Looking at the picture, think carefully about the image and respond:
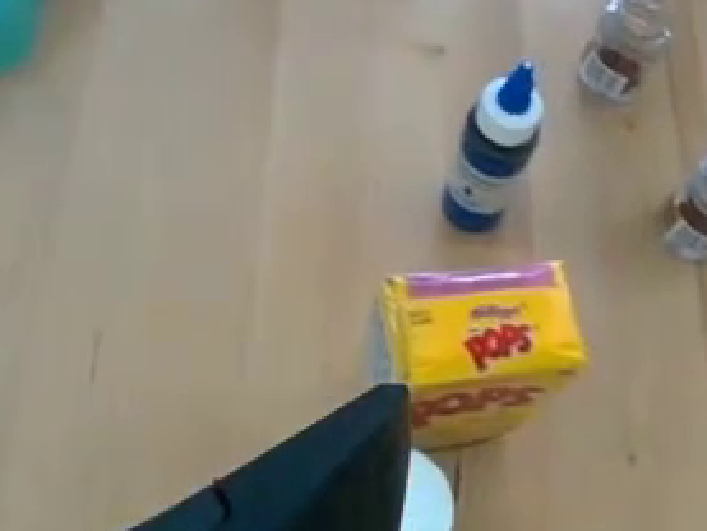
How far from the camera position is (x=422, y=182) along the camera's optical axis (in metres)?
0.450

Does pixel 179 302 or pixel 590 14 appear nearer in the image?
pixel 179 302

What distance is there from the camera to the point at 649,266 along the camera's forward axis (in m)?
0.437

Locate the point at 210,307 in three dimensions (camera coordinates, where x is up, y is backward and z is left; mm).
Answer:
(-20, -414, 65)

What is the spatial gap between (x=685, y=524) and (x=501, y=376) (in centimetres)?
17.3

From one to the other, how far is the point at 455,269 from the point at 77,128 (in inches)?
7.93

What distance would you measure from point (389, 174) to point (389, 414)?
361mm

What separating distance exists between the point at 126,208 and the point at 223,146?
2.25 inches

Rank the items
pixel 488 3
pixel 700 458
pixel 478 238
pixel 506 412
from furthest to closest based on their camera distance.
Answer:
pixel 488 3, pixel 478 238, pixel 700 458, pixel 506 412

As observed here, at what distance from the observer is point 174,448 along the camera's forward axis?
0.385 m

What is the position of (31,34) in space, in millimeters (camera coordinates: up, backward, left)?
(118, -464, 160)

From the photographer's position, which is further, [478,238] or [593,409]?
[478,238]

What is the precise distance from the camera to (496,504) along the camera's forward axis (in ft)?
1.245

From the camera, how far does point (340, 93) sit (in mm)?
470

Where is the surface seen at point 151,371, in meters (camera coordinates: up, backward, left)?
(-0.048, -0.399, 0.088)

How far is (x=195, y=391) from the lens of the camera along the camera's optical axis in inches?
15.60

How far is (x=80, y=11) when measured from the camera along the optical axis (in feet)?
1.573

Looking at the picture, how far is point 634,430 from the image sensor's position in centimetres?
39.7

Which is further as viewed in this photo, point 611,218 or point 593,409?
point 611,218

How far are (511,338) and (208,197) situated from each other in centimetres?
20.9

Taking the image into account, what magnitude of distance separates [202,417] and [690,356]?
0.246 m

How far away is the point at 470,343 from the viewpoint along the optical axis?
0.279m

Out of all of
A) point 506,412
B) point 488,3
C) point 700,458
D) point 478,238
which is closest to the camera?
point 506,412
